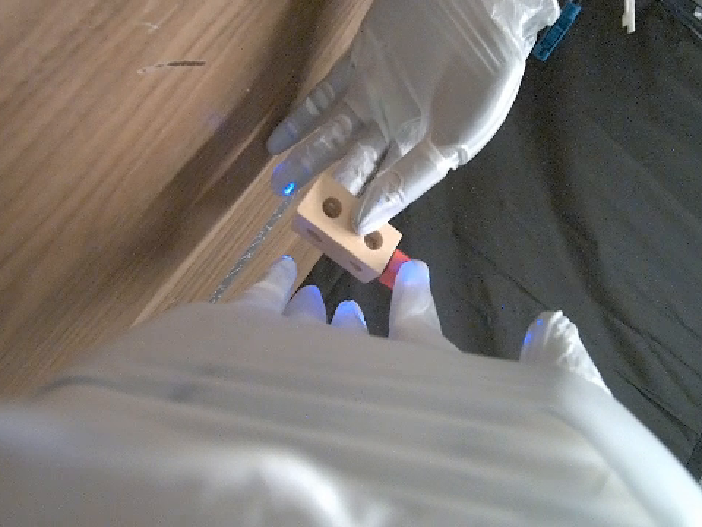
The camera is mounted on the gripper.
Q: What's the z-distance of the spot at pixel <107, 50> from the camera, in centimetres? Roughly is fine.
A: 15 centimetres
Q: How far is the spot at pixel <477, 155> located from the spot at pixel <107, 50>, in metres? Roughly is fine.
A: 0.66 metres
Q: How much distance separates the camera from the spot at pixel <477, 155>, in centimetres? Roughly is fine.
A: 68 centimetres
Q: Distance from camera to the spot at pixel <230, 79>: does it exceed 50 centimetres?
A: No
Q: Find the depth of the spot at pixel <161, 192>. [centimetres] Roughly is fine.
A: 22 centimetres
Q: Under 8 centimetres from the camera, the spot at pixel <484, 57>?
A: No
